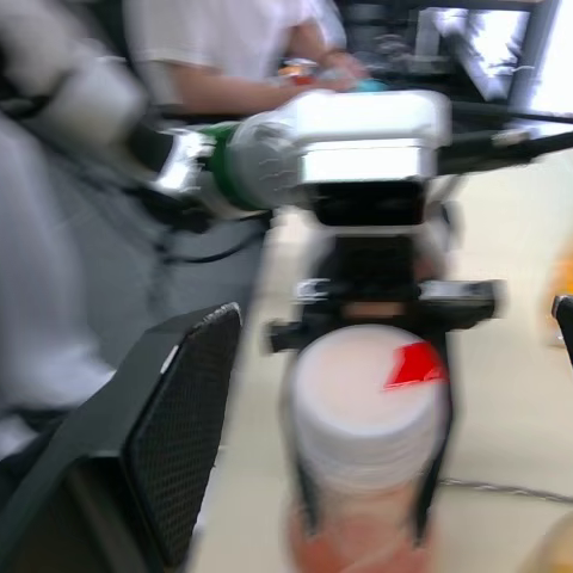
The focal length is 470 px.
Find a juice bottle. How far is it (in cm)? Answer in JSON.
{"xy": [369, 436], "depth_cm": 11.4}
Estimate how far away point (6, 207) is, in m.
0.80
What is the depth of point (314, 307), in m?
0.17
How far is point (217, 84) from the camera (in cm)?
95.7
